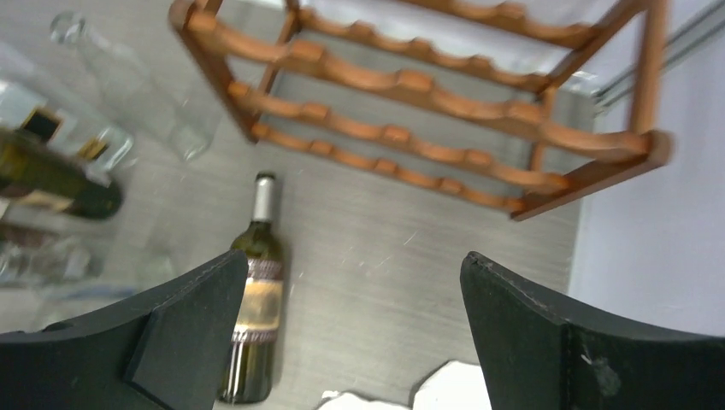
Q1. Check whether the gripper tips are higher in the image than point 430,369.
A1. Yes.

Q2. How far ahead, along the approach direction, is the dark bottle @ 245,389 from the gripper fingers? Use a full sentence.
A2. The along-axis distance from the fingertips to the dark bottle @ 245,389 works out to 3.4 centimeters.

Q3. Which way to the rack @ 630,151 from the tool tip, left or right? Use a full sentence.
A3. Aligning the TCP with the rack requires a shift to the right.

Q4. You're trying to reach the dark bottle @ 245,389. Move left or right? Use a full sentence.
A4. In the photo, the dark bottle @ 245,389 is found to the left of the gripper.

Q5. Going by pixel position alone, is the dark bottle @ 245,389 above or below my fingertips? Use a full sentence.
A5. The dark bottle @ 245,389 appears below the fingertips in the shot.

